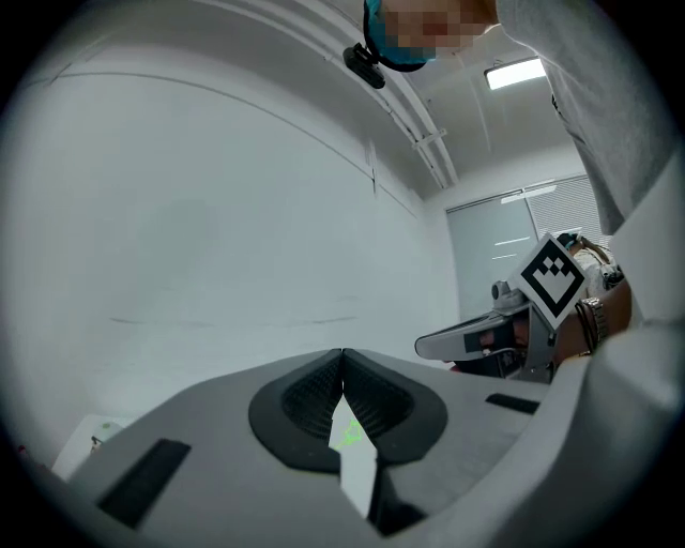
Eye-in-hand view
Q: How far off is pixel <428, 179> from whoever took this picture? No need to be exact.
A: Approximately 212 cm.
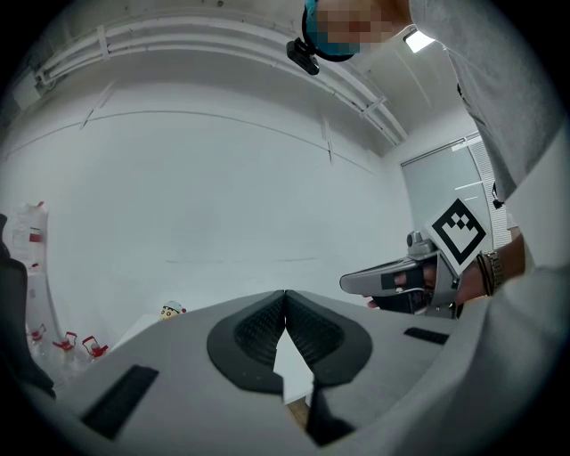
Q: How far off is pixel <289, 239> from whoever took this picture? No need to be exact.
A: Approximately 93 cm.
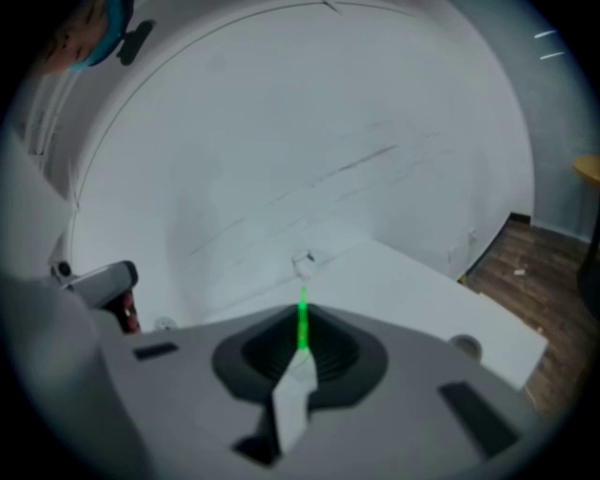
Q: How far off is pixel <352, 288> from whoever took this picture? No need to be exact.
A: Approximately 38 cm.
